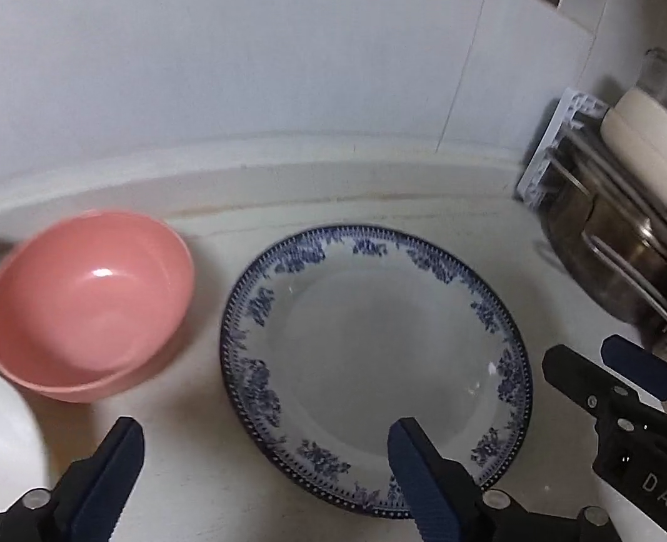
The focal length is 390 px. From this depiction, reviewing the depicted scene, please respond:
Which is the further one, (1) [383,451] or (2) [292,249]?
(2) [292,249]

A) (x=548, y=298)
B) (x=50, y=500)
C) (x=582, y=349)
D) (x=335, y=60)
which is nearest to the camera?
(x=50, y=500)

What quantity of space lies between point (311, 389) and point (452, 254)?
16.7 centimetres

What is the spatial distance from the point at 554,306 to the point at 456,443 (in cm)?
19.1

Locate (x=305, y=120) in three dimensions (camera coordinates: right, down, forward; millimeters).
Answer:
(-19, -122, 295)

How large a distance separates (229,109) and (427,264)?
0.193 m

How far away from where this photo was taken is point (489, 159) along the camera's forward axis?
39.4 cm

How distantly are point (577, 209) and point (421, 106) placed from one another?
0.635 ft

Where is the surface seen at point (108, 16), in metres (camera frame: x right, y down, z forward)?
(-0.129, -0.169, 0.173)

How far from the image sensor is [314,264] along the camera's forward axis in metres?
0.278

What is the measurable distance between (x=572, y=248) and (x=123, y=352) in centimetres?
42.6

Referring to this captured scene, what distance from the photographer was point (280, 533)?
6.25 inches

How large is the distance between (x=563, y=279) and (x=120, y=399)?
1.361 ft

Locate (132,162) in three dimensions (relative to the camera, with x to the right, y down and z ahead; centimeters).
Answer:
(-14.8, -8.7, 25.6)

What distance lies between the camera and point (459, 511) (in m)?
0.067

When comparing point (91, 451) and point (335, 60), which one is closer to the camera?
point (91, 451)

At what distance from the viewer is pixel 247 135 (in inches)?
11.23

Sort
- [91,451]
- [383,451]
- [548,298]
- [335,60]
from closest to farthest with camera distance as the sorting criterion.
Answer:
1. [91,451]
2. [383,451]
3. [335,60]
4. [548,298]

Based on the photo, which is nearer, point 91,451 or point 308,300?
point 91,451

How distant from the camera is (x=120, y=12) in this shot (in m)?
0.175

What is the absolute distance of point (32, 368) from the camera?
15.4cm

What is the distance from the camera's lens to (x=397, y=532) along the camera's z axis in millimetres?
170

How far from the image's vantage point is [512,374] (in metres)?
0.246
